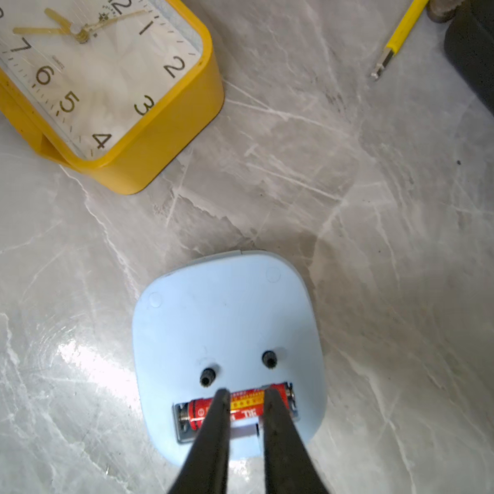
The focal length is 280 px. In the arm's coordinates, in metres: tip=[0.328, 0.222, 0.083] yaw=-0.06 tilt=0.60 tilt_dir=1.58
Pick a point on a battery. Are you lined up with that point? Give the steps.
Battery: at (247, 402)
Spot straight below the gripper: (249, 373)
Error right in the image ≈ -0.001 m
Error up in the image ≈ -0.012 m
Image right, in the arm's axes = (cos(yaw), sin(yaw)) = (cos(-0.06), sin(-0.06)) = (0.998, -0.060)
Image up, in the arm's axes = (-sin(yaw), cos(yaw)) = (0.060, 0.998)
Move = error right · image right + error up · image up = -0.001 · (0.998, -0.060) + (-0.012) · (0.060, 0.998) = (-0.002, -0.012) m
Goal = tip + move = (0.328, 0.222) + (-0.002, -0.012) = (0.326, 0.210) m
Length of the move = √((-0.002)² + (-0.012)²) = 0.012 m
Lined up (within 0.02 m)? 0.012 < 0.02, so yes
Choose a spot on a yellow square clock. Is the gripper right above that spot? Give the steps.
Yellow square clock: at (99, 76)
Spot straight below the gripper: (249, 373)
Error right in the image ≈ -0.086 m
Error up in the image ≈ 0.147 m
Image right, in the arm's axes = (cos(yaw), sin(yaw)) = (cos(-0.06), sin(-0.06)) = (0.998, -0.060)
Image up, in the arm's axes = (-sin(yaw), cos(yaw)) = (0.060, 0.998)
Move = error right · image right + error up · image up = -0.086 · (0.998, -0.060) + 0.147 · (0.060, 0.998) = (-0.077, 0.152) m
Goal = tip + move = (0.328, 0.222) + (-0.077, 0.152) = (0.251, 0.374) m
Length of the move = √((-0.077)² + 0.152²) = 0.170 m
Lined up (within 0.02 m)? 0.170 ≥ 0.02, so no
